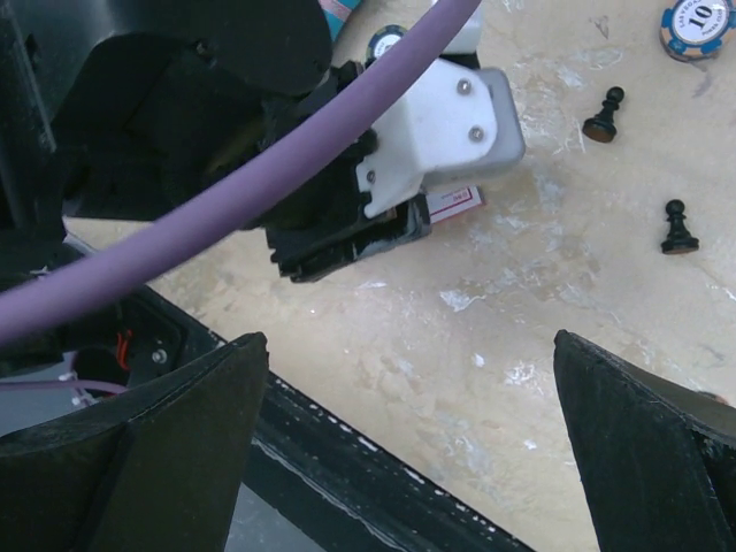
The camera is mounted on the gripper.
Checking: how far is the spot at pixel <32, 221> from my camera right now?
15.9 centimeters
the camera and the spot at pixel <466, 367> more than 28 centimeters apart? Reply YES or NO.
YES
Work out how far the spot at pixel <215, 77> is from the camera's viewpoint.
13.3 centimeters
What's the range from the camera to the spot at pixel <304, 457>?
44.2 centimeters
How far is the spot at pixel <717, 151> located from the spot at pixel <148, 44>?
30.7 centimeters
I'd like the distance from the camera to the spot at pixel <132, 61>.
12.6 centimeters
Which is the far one, the spot at pixel <148, 44> or the spot at pixel <717, 151>?
the spot at pixel <717, 151>
